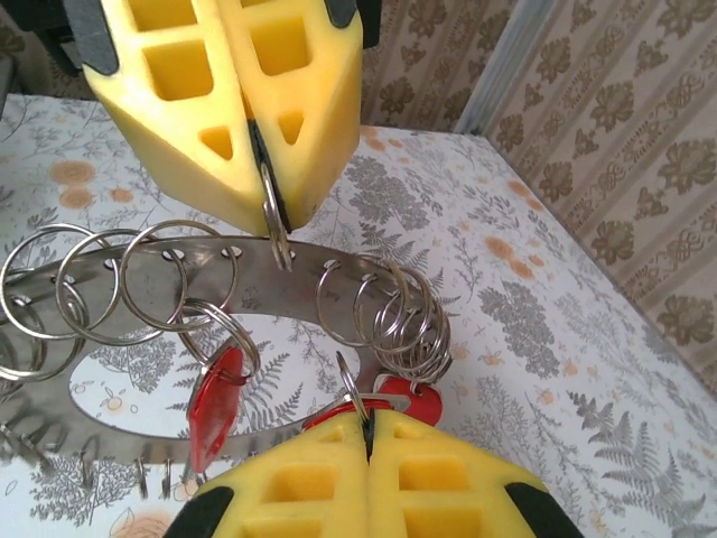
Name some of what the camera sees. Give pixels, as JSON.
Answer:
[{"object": "keyring", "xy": [271, 211]}, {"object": "red-headed key", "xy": [412, 398]}]

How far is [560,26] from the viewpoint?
2.295 ft

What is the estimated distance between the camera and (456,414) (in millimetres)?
383

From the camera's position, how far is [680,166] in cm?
55.7

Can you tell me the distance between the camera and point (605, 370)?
478 mm

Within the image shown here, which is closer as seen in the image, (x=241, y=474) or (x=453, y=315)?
(x=241, y=474)

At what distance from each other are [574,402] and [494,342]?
95mm

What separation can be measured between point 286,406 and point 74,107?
443 mm

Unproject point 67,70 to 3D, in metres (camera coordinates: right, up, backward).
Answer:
(-0.090, 0.061, -0.132)

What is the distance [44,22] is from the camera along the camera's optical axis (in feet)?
0.38

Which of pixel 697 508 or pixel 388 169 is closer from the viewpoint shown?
pixel 697 508

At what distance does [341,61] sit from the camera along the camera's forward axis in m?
0.08

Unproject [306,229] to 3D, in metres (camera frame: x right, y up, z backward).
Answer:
(-0.062, 0.044, -0.488)

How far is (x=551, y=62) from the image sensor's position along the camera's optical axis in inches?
28.28

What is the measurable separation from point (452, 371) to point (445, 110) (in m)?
0.59

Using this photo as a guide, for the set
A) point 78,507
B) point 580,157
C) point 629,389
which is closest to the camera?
point 78,507

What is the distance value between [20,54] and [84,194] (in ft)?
0.88

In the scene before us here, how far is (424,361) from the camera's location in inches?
4.87
